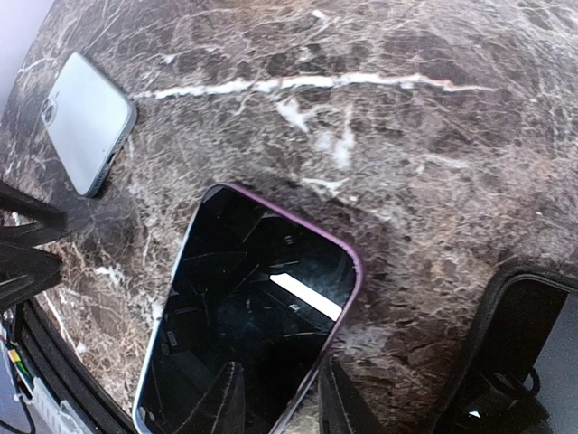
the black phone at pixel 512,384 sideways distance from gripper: Right: 8.2 cm.
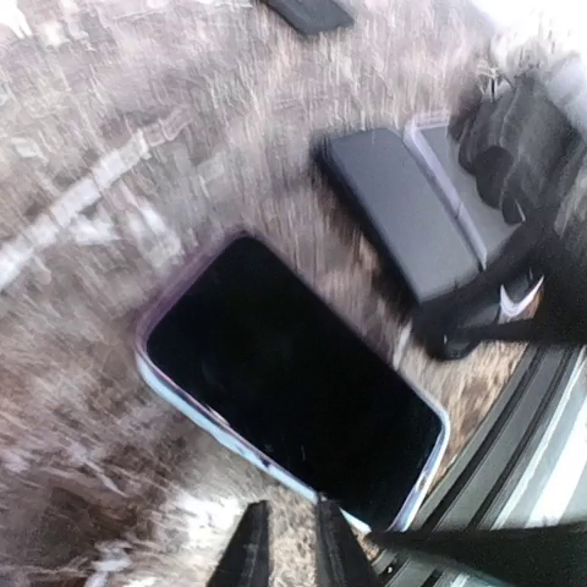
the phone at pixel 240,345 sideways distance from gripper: Left: 2.0 cm.
